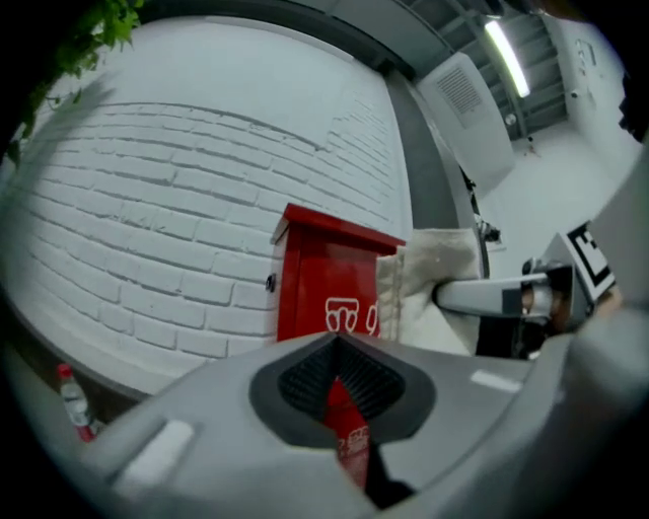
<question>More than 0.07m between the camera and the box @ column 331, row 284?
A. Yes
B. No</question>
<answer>A. Yes</answer>
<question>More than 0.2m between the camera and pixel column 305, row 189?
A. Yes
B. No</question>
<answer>A. Yes</answer>
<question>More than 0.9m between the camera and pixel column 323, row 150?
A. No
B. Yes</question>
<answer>A. No</answer>
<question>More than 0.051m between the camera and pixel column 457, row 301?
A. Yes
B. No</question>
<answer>A. Yes</answer>
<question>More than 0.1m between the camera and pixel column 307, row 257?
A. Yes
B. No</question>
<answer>A. Yes</answer>
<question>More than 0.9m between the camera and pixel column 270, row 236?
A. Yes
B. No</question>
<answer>B. No</answer>
